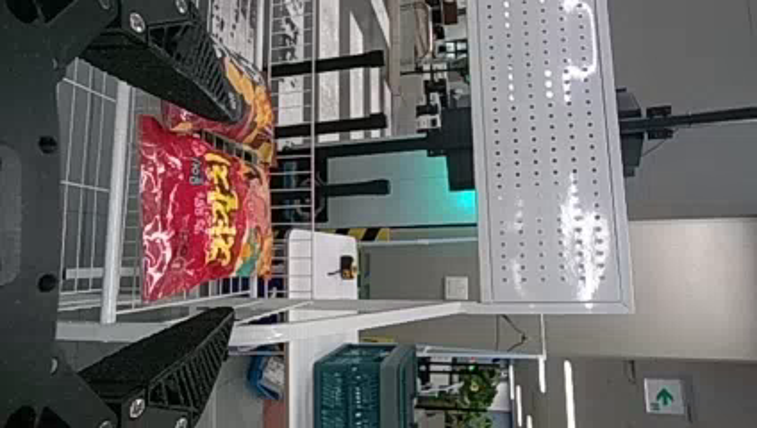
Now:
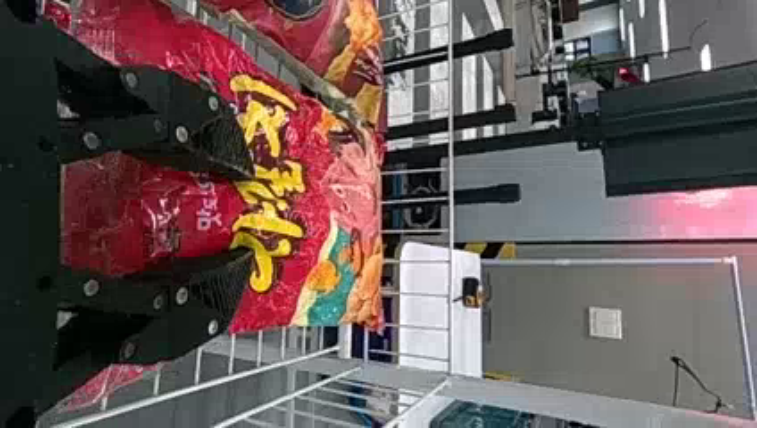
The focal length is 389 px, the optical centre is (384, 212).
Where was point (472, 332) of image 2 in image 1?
[348, 298]
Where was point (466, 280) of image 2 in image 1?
[343, 258]
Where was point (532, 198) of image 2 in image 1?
[399, 192]
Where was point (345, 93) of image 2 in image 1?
[252, 147]
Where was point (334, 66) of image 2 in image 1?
[248, 138]
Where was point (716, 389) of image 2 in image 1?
[523, 327]
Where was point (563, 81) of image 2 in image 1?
[443, 79]
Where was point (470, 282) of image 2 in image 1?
[346, 259]
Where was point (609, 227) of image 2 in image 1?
[456, 214]
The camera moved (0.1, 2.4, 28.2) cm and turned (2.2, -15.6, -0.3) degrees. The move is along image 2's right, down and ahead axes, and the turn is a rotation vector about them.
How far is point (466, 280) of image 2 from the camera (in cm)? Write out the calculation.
Same point in image 1: (343, 258)
Lens distortion: small
With the camera's turn undone = (343, 258) rotated by (-2.2, 15.6, 0.3) degrees = (449, 274)
Shift in x = 449 - 466 = -17 px
Pixels from centre = 449 - 384 = 65 px
Depth = (focal length * move right - pixels from centre * move ahead) / shift = (389 * 0.1 - 65 * 28.2) / (-17) = (38.9 - 1833) / (-17) = -1794.1 / (-17) = 105.5 cm
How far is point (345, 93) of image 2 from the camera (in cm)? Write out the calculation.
Same point in image 1: (252, 147)
Lens distortion: small
With the camera's turn undone = (252, 147) rotated by (-2.2, 15.6, 0.3) degrees = (363, 165)
Shift in y = 165 - 93 = 72 px
Pixels from centre = 165 - 212 = -47 px
Depth = (focal length * move down - pixels from centre * move ahead) / shift = (389 * 2.4 - (-47) * 28.2) / 72 = (933.6 - (-1325.4)) / 72 = 2259 / 72 = 31.4 cm
